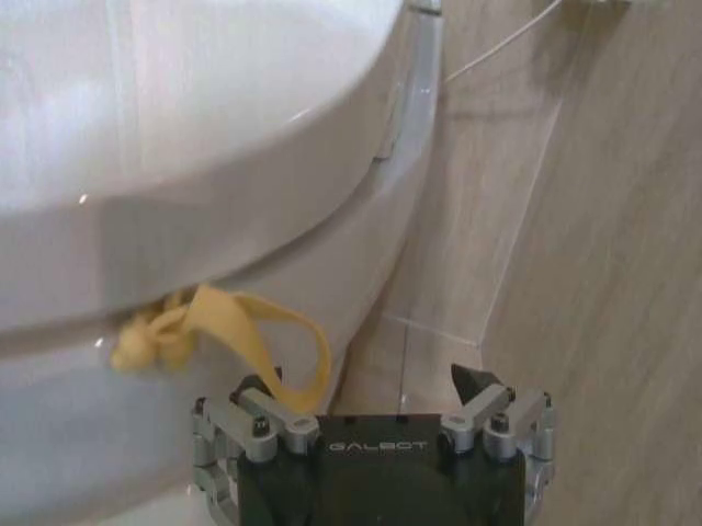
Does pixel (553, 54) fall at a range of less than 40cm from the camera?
no
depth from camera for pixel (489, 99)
67.3cm or so.
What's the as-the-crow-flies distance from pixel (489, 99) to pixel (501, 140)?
6.5cm
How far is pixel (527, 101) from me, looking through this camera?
I'd estimate 65.8cm.
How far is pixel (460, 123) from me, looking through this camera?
Approximately 70.1cm.
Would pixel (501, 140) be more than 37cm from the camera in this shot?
yes
